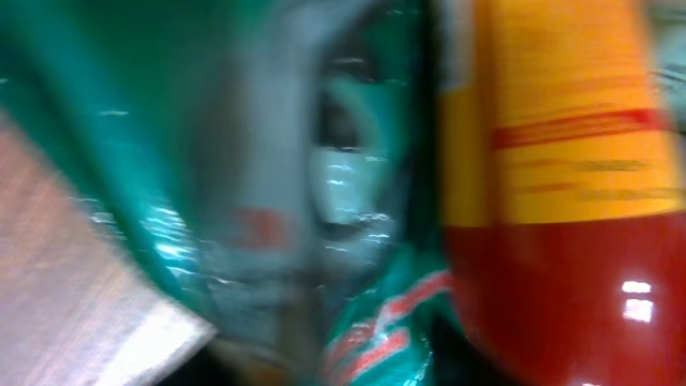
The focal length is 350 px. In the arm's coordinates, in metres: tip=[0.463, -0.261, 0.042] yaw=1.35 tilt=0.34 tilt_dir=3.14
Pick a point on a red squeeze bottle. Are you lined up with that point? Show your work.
Red squeeze bottle: at (565, 242)
Spot straight below the gripper: (348, 269)
Gap right in the picture: about 0.055 m
Gap up in the picture: about 0.024 m
Picture right, in the arm's axes = (cos(yaw), sin(yaw)) = (cos(1.35), sin(1.35)) = (0.219, 0.976)
Picture up, in the arm's axes = (-sin(yaw), cos(yaw)) = (-0.976, 0.219)
Move = gap right * picture right + gap up * picture up = 0.055 * (0.219, 0.976) + 0.024 * (-0.976, 0.219) = (-0.011, 0.059) m
Target = tip + move = (0.463, -0.261) + (-0.011, 0.059) = (0.452, -0.202) m
Length of the move = sqrt((-0.011)^2 + 0.059^2) = 0.060 m
Lined up (within 0.02 m)? 0.060 >= 0.02, so no
